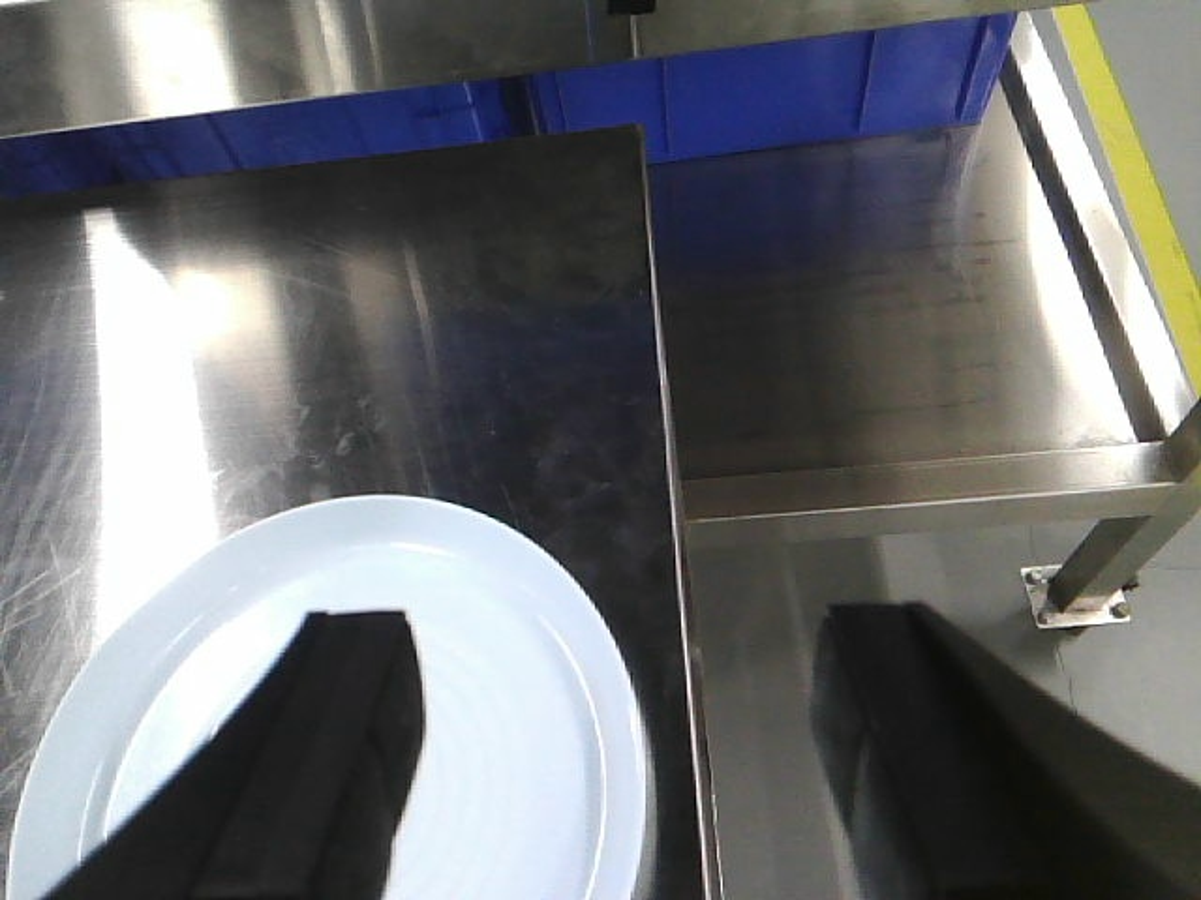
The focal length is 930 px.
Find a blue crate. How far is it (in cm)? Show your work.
Position in the image: (914, 75)
Edge pixels: (536, 126), (998, 66)
Size in the image = √((998 - 536)² + (126 - 66)²) = 466 px
Actual size ≈ 45.7 cm
Distance from the camera = focal length · actual size / size in the image = 930 · 45.7 / 466 = 91.2 cm
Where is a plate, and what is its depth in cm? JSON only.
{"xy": [528, 801], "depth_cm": 27.8}
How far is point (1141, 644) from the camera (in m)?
1.03
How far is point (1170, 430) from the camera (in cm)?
76.2
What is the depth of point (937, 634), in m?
0.10
